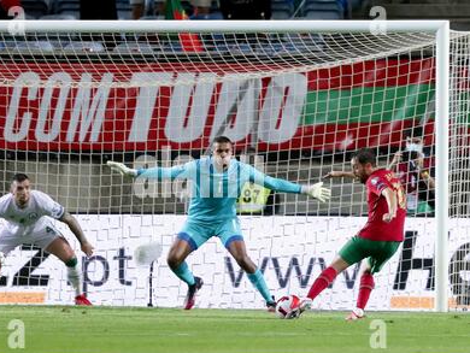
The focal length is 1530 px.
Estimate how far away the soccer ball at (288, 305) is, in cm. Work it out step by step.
Edges: (275, 306), (300, 306)
Actual size ~ 23.3 cm
Size in the image = 300 - 275 = 25 px
Distance from the camera = focal length * actual size / size in the image = 1530 * 23.3 / 25 = 1426.0 cm
